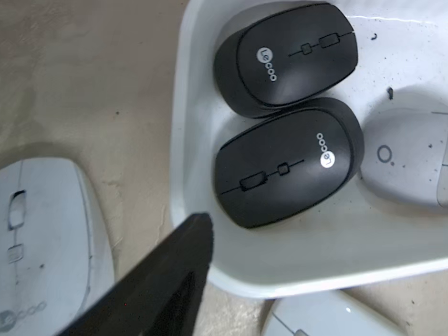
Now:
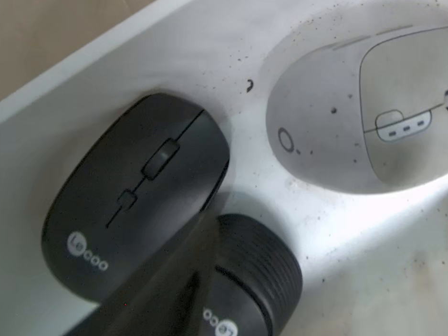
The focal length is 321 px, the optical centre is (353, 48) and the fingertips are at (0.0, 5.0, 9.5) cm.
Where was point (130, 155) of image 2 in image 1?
[313, 26]
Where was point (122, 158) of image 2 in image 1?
[308, 24]
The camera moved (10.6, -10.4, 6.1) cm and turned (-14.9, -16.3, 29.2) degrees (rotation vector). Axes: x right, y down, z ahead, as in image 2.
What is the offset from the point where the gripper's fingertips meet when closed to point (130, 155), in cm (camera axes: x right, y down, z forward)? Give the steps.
In image 1: (313, 26)
Lens distortion: small
Without the rotation = (313, 26) rotated by (14.9, 16.3, -29.2) degrees = (374, -58)
Disparity in x = 374 - 130 = 244 px
Pixels from centre = 374 - 353 = 21 px
Depth = (focal length · move right - pixels from centre · move ahead) / disparity = (321 · 10.6 - 21 · 6.1) / 244 = (3402.6 - 128.1) / 244 = 3274.5 / 244 = 13.4 cm
Right of the camera ≈ -9.3 cm
Down from the camera ≈ 4.2 cm
Offset = (right, down, depth) - fingertips = (-9.3, 4.2, 13.4) - (0.0, 5.0, 9.5) = (-9.3, -0.8, 3.9) cm
If I closed now, would that point be between the fingertips? no
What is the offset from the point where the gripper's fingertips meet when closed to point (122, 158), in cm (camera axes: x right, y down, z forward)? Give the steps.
In image 1: (308, 24)
Lens distortion: small
Without the rotation = (308, 24) rotated by (14.9, 16.3, -29.2) degrees = (368, -57)
Disparity in x = 368 - 122 = 246 px
Pixels from centre = 368 - 353 = 15 px
Depth = (focal length · move right - pixels from centre · move ahead) / disparity = (321 · 10.6 - 15 · 6.1) / 246 = (3402.6 - 91.5) / 246 = 3311.1 / 246 = 13.5 cm
Right of the camera ≈ -9.7 cm
Down from the camera ≈ 4.3 cm
Offset = (right, down, depth) - fingertips = (-9.7, 4.3, 13.5) - (0.0, 5.0, 9.5) = (-9.7, -0.7, 4.0) cm
If I closed now, would that point be between the fingertips? no
